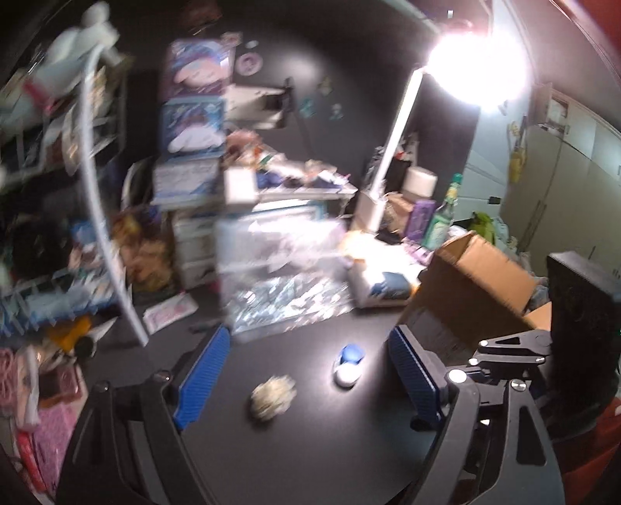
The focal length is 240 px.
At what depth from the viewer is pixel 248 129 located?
1.428 ft

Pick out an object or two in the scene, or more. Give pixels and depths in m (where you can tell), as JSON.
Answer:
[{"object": "crumpled white paper ball", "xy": [271, 396], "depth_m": 0.224}, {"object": "bright desk lamp", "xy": [388, 155], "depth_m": 0.451}, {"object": "clear plastic bag", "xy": [280, 272]}, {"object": "white wire rack", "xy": [101, 194]}, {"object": "open cardboard box", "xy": [473, 283], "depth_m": 0.205}]

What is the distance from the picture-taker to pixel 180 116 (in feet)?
0.769

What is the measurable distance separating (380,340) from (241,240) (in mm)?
259

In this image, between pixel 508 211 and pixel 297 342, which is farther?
pixel 508 211

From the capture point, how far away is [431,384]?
0.070 m

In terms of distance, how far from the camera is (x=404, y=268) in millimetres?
434

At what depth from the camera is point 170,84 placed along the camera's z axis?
195 millimetres

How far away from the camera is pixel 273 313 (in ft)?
1.117

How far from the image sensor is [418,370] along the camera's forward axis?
0.263ft

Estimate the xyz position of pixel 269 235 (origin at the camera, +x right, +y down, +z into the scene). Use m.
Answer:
(-0.059, -0.040, 0.351)

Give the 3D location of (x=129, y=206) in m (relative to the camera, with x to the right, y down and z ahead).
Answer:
(-0.252, -0.078, 0.257)

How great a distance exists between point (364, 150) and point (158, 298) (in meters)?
0.613

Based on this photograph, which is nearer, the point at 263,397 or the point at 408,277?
the point at 263,397

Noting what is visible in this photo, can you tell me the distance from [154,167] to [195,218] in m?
0.100

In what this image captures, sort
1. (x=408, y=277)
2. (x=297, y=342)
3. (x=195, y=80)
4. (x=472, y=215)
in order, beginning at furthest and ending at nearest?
(x=472, y=215) > (x=408, y=277) > (x=297, y=342) > (x=195, y=80)

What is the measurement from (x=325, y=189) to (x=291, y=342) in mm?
257

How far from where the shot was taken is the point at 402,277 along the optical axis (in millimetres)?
409
